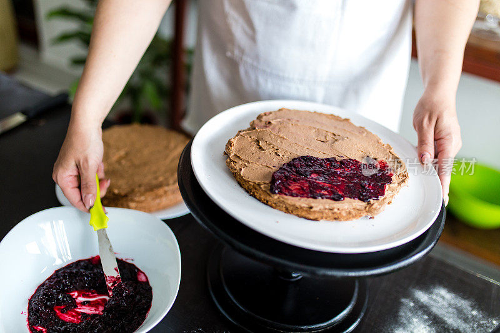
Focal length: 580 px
From the viewpoint of this photo, the cake stand base is seventy-three centimetres away.
Measured in 3D, the distance from the cake stand base @ (282, 296) to the cake @ (315, 165) is seventeen centimetres.
Looking through the camera, the surface at (359, 42) is about ninety-one centimetres away.
The cake @ (315, 165) is at a depth of sixty-nine centimetres.
From the surface at (59, 172) to the surface at (359, 42) it is forty-nine centimetres.
When the surface at (387, 165) and the surface at (215, 107) are compared by distance to the camera, the closer is the surface at (387, 165).
Relative to the camera, the surface at (59, 172) sits at a depth of seventy-four centimetres.
The 3D distance between the surface at (215, 107) and the surface at (387, 165) comes to forty-one centimetres.
